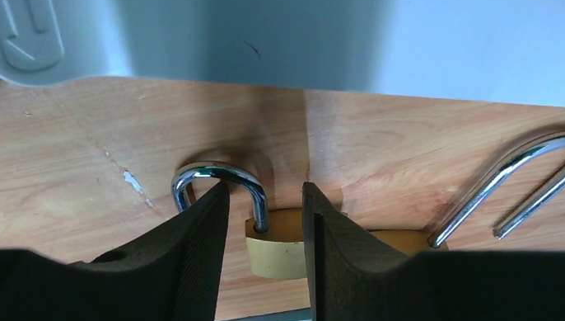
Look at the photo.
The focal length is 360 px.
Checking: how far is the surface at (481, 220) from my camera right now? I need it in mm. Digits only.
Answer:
198
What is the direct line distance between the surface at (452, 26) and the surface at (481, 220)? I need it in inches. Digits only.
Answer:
6.0
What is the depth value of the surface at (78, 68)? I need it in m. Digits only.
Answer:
0.073
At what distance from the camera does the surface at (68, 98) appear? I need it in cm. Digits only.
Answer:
11.0
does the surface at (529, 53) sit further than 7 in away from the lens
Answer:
No.
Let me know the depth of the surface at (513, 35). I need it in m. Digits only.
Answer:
0.083
